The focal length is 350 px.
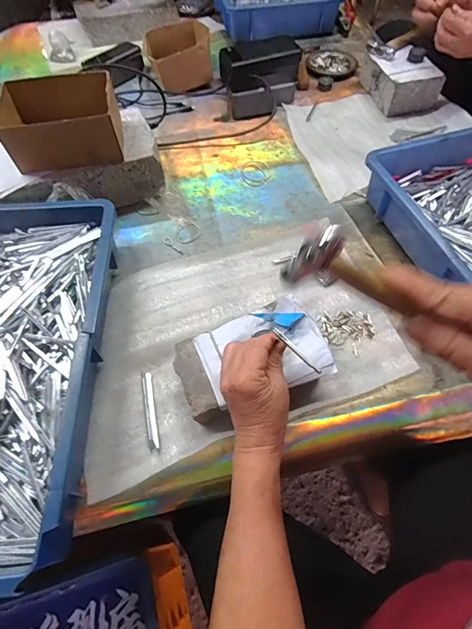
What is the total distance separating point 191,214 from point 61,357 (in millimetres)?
290

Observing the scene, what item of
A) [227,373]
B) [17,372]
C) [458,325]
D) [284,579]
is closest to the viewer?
[458,325]

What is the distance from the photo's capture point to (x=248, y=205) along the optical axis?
0.58m

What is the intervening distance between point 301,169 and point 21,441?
57.1 cm

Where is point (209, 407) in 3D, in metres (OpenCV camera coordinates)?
(-0.027, 0.097, 0.368)

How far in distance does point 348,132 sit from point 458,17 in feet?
0.74

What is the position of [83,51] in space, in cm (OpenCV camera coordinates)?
(-35.7, -61.8, 83.0)

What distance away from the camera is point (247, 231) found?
547 mm

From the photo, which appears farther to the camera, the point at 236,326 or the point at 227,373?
the point at 236,326

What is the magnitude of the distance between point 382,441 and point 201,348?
250 mm

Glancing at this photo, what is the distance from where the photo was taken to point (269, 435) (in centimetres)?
31.7

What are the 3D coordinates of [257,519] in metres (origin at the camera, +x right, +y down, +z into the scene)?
(0.018, 0.167, 0.287)

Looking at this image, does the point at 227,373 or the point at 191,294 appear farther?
the point at 191,294

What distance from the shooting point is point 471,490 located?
42.7 cm

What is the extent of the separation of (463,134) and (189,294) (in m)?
0.48

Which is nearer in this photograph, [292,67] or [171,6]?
[292,67]

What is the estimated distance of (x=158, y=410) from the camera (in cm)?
40.6

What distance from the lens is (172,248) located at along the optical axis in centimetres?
53.1

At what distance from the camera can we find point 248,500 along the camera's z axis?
0.971ft

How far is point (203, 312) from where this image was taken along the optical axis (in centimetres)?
46.0

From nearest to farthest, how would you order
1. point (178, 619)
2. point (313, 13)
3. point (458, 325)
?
1. point (458, 325)
2. point (178, 619)
3. point (313, 13)

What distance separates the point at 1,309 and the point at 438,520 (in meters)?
0.58

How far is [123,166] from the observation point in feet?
1.71
